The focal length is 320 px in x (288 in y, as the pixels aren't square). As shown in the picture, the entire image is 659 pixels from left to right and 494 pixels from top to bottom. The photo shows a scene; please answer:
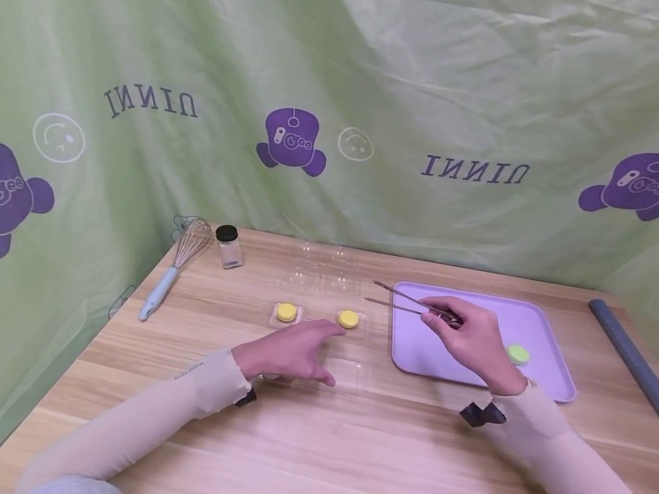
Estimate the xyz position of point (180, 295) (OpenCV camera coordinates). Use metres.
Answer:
(-0.299, 0.108, 0.628)

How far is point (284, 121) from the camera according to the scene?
56.1 centimetres

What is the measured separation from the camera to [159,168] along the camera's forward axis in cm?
68.9

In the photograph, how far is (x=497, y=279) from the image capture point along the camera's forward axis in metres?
0.759

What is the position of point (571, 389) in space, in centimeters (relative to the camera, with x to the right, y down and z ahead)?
(39.8, 26.0, 54.7)

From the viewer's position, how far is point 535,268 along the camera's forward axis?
76.0cm

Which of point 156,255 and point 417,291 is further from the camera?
point 156,255

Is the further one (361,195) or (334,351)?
(361,195)

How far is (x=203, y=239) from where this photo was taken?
733 millimetres

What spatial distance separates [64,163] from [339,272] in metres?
0.521

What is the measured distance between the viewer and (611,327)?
0.636 meters

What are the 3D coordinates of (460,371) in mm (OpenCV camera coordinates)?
(223, 236, 557)

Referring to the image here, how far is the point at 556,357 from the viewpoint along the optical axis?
0.589 meters

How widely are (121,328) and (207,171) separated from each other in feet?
1.255

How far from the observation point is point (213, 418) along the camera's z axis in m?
0.463

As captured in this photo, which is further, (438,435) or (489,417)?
(438,435)

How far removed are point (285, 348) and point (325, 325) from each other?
0.247 ft

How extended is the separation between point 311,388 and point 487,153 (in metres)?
0.521

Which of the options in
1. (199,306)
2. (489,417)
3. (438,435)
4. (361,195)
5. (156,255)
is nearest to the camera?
(489,417)

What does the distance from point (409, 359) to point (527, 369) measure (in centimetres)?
20.7

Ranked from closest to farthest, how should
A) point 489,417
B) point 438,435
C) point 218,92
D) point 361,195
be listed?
point 489,417 < point 438,435 < point 218,92 < point 361,195

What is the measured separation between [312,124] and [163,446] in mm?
601

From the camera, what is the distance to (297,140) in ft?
1.912
